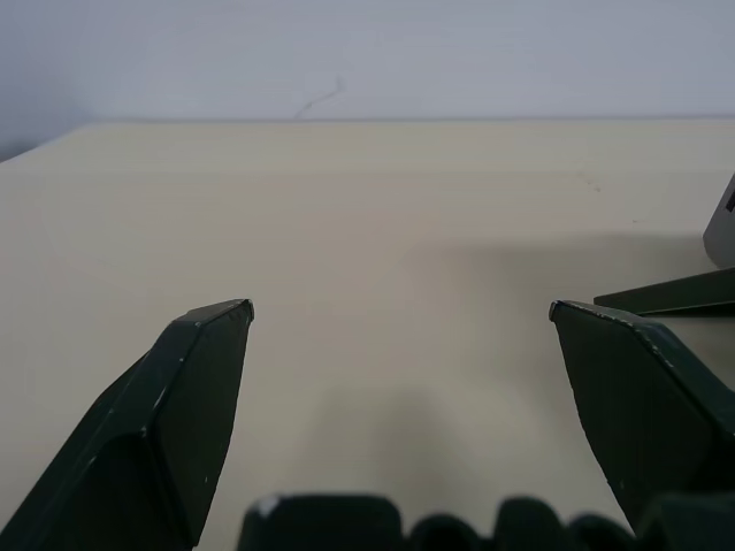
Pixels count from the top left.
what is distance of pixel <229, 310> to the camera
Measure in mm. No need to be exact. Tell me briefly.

Pixel <229, 310> sits 89 millimetres from the camera.

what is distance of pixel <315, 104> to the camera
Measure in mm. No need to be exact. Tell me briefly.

Pixel <315, 104> sits 530 millimetres from the camera.

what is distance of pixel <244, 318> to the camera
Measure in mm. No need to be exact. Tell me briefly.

Pixel <244, 318> sits 99 millimetres from the camera.

